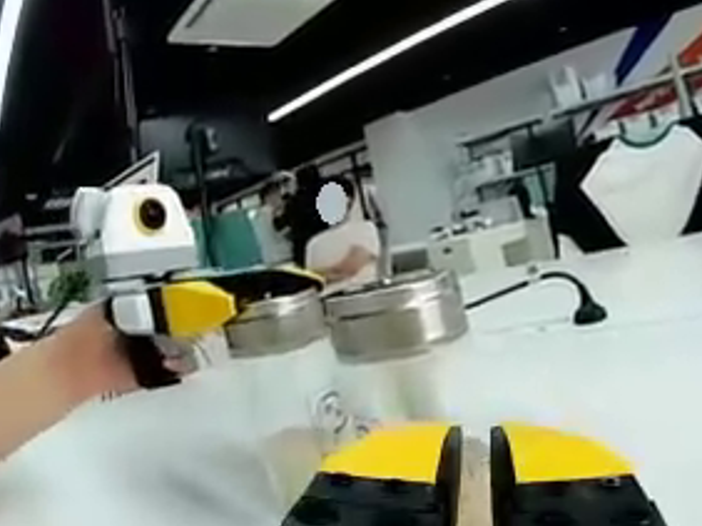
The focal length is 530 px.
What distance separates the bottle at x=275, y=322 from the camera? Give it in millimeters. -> 252 millimeters
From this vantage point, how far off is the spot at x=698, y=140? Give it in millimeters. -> 943 millimeters
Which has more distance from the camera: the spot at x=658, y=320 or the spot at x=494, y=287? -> the spot at x=494, y=287
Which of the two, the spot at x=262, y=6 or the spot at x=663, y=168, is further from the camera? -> the spot at x=262, y=6
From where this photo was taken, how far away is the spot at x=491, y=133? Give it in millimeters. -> 5340 millimeters
